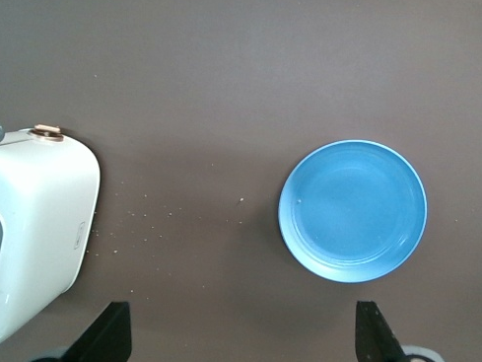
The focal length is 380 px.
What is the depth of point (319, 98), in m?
0.516
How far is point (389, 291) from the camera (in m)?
0.558
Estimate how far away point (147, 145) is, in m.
0.525
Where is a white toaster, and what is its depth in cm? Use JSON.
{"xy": [14, 241], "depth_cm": 37.8}
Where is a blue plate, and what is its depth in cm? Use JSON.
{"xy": [354, 210], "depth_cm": 53.3}
